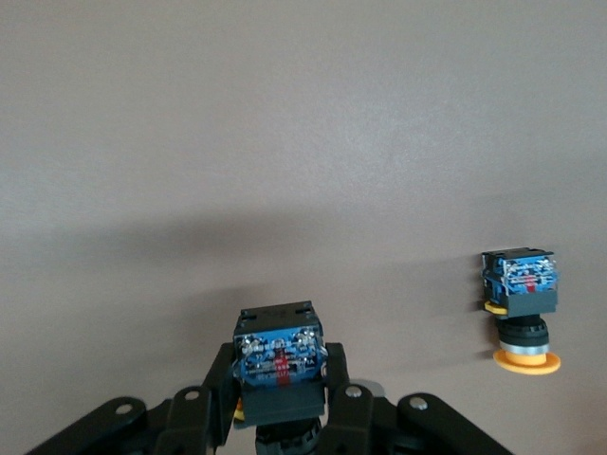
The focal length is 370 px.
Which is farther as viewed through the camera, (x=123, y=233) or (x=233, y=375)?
(x=123, y=233)

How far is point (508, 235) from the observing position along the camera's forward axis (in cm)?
24.8

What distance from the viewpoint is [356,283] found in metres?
0.251

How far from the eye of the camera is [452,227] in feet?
0.811

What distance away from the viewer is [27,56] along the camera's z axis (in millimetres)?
231

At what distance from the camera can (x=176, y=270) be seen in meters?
0.249

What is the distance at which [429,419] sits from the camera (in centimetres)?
10.0

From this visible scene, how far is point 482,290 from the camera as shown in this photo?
9.93 inches

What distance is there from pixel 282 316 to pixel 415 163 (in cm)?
14.4

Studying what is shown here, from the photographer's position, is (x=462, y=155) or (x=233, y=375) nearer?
(x=233, y=375)

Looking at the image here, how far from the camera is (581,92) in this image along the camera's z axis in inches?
9.36

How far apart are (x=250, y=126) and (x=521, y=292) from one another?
19.9cm

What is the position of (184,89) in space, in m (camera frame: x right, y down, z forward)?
(-0.078, -0.090, 0.235)

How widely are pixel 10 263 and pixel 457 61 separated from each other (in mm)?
326

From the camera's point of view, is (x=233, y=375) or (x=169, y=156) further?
(x=169, y=156)

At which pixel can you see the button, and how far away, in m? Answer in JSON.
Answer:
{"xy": [278, 358], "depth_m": 0.141}

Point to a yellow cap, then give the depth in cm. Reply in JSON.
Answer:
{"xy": [527, 364], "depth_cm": 23.0}

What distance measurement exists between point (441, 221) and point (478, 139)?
5.9 centimetres

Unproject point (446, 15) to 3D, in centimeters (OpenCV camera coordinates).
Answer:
(8.9, -13.6, 23.1)
